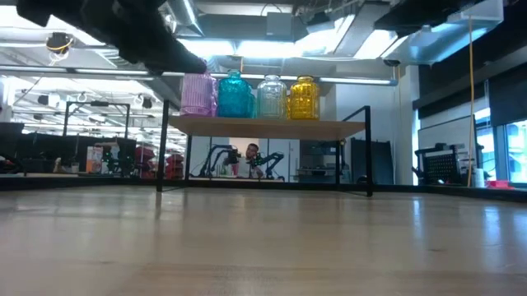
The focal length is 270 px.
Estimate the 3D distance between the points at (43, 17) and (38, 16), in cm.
0.7
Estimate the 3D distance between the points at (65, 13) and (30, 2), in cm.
4.3
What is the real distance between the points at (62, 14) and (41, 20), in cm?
4.9
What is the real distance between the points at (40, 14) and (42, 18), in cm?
0.6
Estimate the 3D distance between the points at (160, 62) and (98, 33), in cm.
7.7
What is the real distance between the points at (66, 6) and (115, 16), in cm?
8.3
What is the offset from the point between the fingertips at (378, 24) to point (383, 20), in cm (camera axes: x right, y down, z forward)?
0.4, -0.2, -0.8
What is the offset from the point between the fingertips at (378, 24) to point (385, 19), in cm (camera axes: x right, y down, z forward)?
0.7, -0.3, -0.9
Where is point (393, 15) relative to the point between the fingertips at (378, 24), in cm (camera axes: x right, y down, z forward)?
1.6, -0.7, -1.2
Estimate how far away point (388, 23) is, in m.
0.39
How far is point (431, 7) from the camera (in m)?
0.37
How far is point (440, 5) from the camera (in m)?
0.36
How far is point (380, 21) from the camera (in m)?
0.39
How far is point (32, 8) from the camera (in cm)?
30.9
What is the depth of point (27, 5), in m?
0.30
